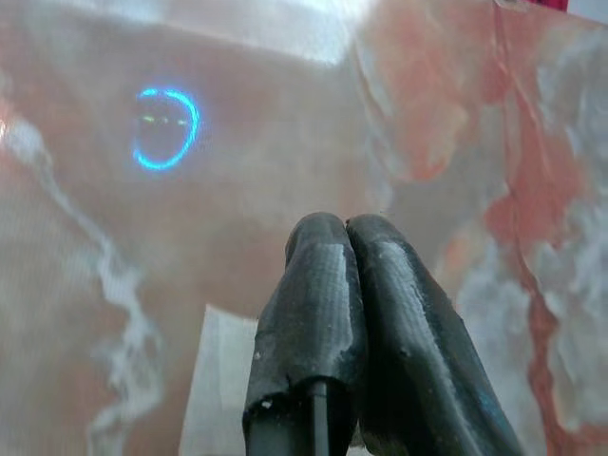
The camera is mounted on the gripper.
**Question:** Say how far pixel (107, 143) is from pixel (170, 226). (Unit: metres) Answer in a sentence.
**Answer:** Pixel (170, 226) lies at a distance from pixel (107, 143) of about 0.038 metres.

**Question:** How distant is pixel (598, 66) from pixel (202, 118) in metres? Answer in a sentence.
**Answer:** From pixel (202, 118) to pixel (598, 66) it is 0.205 metres.

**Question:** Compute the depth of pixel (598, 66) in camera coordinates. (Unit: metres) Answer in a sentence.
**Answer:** The depth of pixel (598, 66) is 0.199 metres.

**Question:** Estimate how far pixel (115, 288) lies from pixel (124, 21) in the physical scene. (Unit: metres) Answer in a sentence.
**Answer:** The actual distance between pixel (124, 21) and pixel (115, 288) is close to 0.102 metres.

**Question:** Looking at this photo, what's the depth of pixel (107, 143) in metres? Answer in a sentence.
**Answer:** Looking through the camera, pixel (107, 143) is about 0.143 metres away.

